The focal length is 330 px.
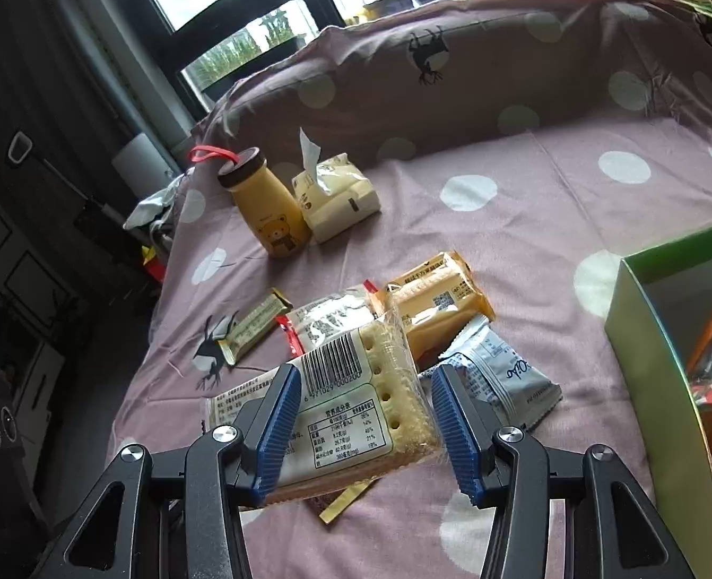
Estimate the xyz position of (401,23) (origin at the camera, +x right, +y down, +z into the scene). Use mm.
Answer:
(75, -459, 424)

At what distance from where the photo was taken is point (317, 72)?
466 mm

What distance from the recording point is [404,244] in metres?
0.331

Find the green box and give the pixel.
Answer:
[654, 307]

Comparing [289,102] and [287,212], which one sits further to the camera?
[289,102]

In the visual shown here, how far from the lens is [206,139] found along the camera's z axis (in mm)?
584

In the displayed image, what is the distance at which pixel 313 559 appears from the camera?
16.4 centimetres

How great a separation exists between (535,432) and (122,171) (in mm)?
1245

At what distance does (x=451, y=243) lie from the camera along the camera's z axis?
1.000 feet

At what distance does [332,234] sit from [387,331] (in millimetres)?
285

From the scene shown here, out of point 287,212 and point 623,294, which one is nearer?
point 623,294

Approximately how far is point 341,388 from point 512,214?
0.868 feet

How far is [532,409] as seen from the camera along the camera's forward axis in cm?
16.9

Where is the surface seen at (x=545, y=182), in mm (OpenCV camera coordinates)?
(207, -118, 303)

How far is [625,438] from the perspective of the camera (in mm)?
133

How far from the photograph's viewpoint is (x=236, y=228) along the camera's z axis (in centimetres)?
51.5

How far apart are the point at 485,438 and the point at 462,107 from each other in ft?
1.616

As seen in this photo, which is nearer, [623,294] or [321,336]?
[623,294]

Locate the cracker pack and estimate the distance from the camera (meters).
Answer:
(362,402), 0.111 meters
